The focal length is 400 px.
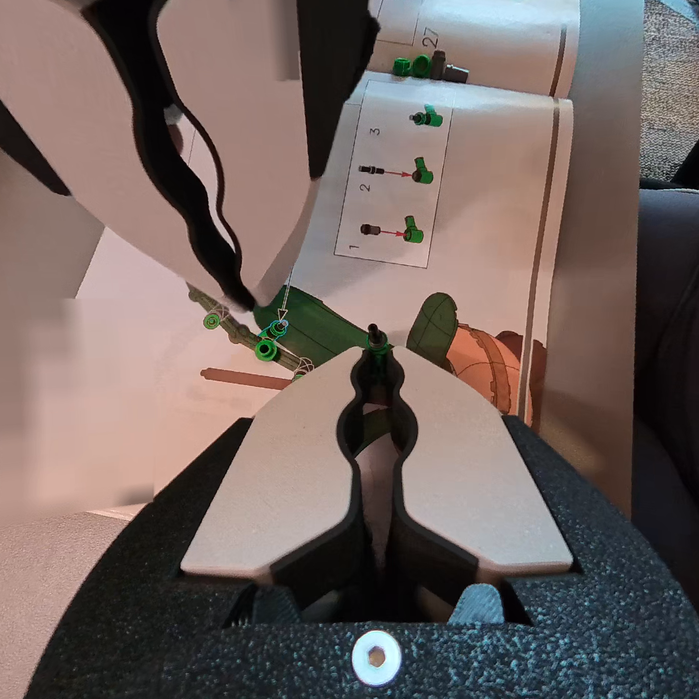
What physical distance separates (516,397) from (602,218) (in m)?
0.08

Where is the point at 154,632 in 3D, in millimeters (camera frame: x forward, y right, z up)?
(55, -27, -40)

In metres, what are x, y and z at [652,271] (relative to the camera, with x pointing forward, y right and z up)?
(0.274, 0.215, 0.053)

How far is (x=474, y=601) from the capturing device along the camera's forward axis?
2.14 inches

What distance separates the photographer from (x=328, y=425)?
0.09m

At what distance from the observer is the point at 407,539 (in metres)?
0.07

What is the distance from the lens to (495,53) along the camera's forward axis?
7.21 inches

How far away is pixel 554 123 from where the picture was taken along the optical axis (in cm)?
17.0

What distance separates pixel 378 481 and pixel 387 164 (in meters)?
0.13

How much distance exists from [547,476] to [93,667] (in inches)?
3.06

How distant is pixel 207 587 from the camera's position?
61 millimetres

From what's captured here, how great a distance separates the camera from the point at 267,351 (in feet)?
0.49

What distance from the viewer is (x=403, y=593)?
0.404 ft

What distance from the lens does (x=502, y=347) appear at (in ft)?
0.48

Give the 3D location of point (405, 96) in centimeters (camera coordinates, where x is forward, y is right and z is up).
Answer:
(18.0, 2.5, 10.6)
